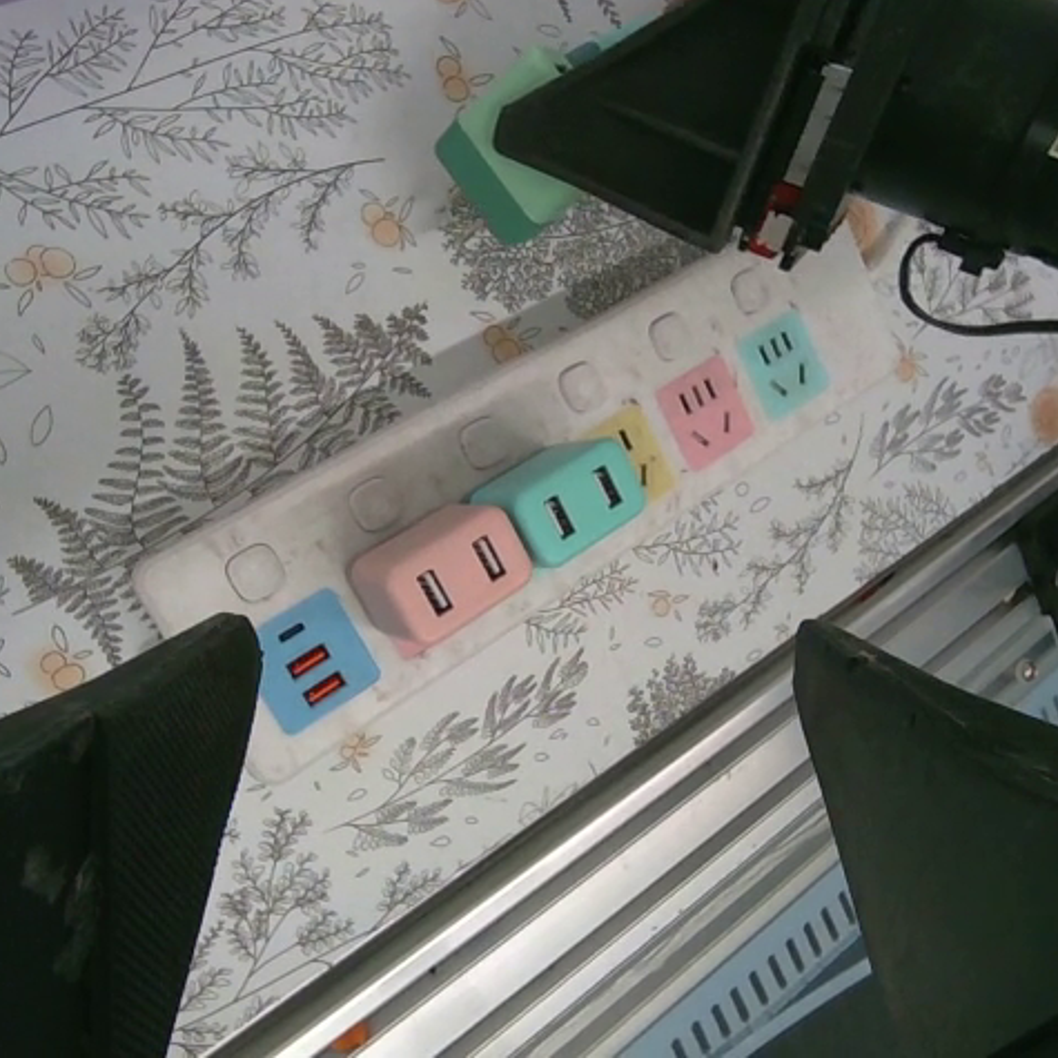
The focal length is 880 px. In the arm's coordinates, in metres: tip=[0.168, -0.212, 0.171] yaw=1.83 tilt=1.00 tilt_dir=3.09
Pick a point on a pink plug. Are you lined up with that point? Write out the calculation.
Pink plug: at (442, 573)
Where the gripper would land if lowered straight down: (376, 613)
Error right in the picture ≈ 0.014 m
Error up in the picture ≈ 0.011 m
Picture right, in the arm's axes = (cos(yaw), sin(yaw)) = (cos(1.83), sin(1.83)) = (-0.256, 0.967)
Picture up, in the arm's axes = (-sin(yaw), cos(yaw)) = (-0.967, -0.256)
Move = error right × picture right + error up × picture up = 0.014 × (-0.256, 0.967) + 0.011 × (-0.967, -0.256) = (-0.014, 0.011) m
Goal = tip + move = (0.168, -0.212) + (-0.014, 0.011) = (0.154, -0.201) m
Length of the move = √((-0.014)² + 0.011²) = 0.018 m
Lined up (within 0.02 m)? 0.018 < 0.02, so yes
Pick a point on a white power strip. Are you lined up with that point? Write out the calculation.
White power strip: at (288, 546)
Where the gripper would land if lowered straight down: (376, 613)
Error right in the picture ≈ -0.019 m
Error up in the picture ≈ 0.018 m
Picture right, in the arm's axes = (cos(yaw), sin(yaw)) = (cos(1.83), sin(1.83)) = (-0.256, 0.967)
Picture up, in the arm's axes = (-sin(yaw), cos(yaw)) = (-0.967, -0.256)
Move = error right × picture right + error up × picture up = -0.019 × (-0.256, 0.967) + 0.018 × (-0.967, -0.256) = (-0.013, -0.023) m
Goal = tip + move = (0.168, -0.212) + (-0.013, -0.023) = (0.155, -0.235) m
Length of the move = √((-0.013)² + (-0.023)²) = 0.026 m
Lined up (within 0.02 m)? 0.026 ≥ 0.02, so no
